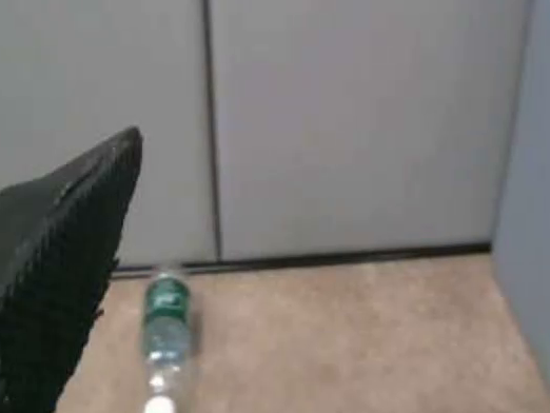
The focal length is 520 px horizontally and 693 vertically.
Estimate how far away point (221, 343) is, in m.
0.633
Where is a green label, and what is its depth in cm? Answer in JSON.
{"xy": [167, 298], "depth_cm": 61.4}
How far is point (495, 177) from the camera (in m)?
0.715
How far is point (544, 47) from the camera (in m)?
0.595
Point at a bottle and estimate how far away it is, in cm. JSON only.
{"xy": [167, 337], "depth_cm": 58.4}
